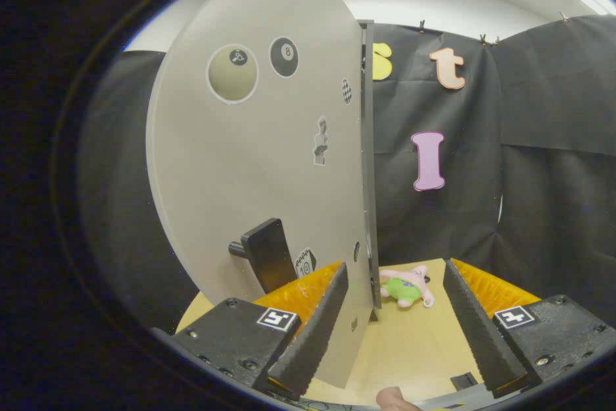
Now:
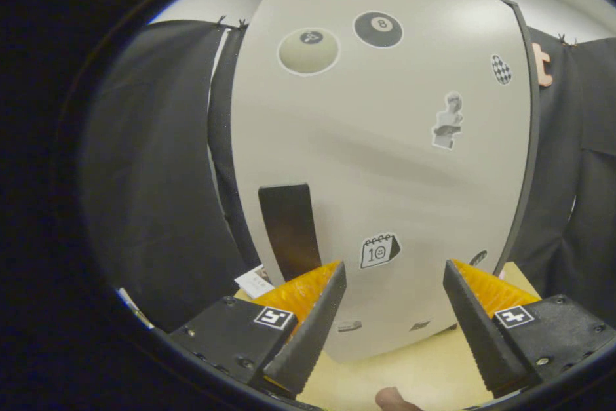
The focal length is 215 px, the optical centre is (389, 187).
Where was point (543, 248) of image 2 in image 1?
[478, 243]
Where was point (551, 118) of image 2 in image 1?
[463, 120]
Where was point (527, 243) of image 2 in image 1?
[461, 240]
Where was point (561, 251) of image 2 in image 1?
[498, 245]
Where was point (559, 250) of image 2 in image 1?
[496, 244]
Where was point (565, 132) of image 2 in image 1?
[481, 130]
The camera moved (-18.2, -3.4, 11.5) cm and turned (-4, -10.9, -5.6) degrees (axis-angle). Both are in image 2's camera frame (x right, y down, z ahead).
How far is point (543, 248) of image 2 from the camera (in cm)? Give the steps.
Same point in image 1: (478, 243)
Lens distortion: too large to triangulate
Depth by eye ~ 96.8 cm
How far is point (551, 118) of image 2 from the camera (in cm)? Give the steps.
Same point in image 1: (463, 120)
Lens distortion: too large to triangulate
Depth by eye ~ 77.0 cm
